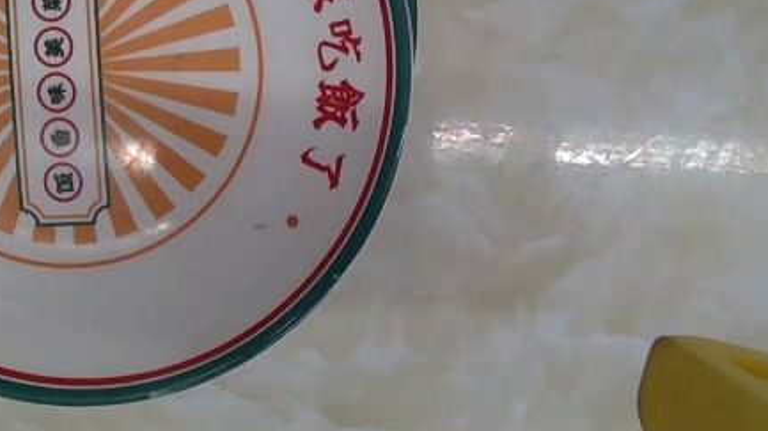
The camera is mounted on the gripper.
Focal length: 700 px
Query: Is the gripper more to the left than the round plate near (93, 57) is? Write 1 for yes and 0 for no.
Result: 0
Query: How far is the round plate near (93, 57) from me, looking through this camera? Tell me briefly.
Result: 192 millimeters, roughly.
